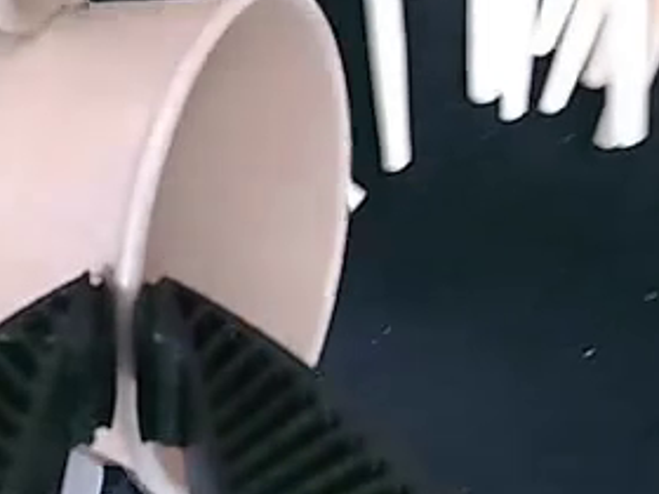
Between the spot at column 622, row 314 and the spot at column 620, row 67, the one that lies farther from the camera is the spot at column 622, row 314.
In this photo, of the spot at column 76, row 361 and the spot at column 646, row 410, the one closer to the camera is the spot at column 76, row 361.
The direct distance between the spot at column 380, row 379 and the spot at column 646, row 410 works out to 6 centimeters.
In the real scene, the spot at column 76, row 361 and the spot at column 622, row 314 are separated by 14 centimeters, point to point.
